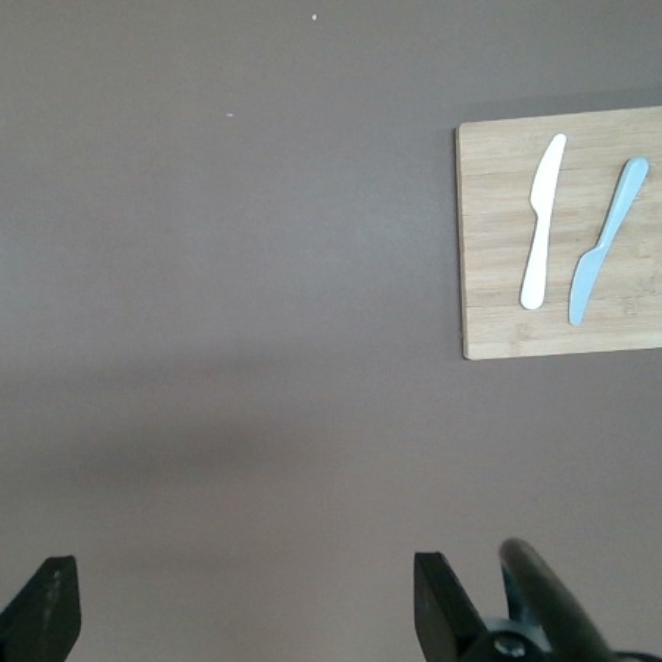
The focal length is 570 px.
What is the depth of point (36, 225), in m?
0.605
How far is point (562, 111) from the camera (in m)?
0.569
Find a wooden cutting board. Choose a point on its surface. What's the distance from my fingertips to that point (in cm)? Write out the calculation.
Where the fingertips would meet: pixel (245, 562), depth: about 16.4 cm
Wooden cutting board: pixel (502, 294), depth: about 58.7 cm
Ahead = object depth - fingertip depth = 58.7 - 16.4 = 42.3 cm
Right of the fingertips: about 23.7 cm
Down from the fingertips: about -12.2 cm
Distance = sqrt(ahead^2 + right^2 + down^2) = sqrt(42.3^2 + 23.7^2 + (-12.2)^2) = 50.0 cm
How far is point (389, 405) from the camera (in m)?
0.613
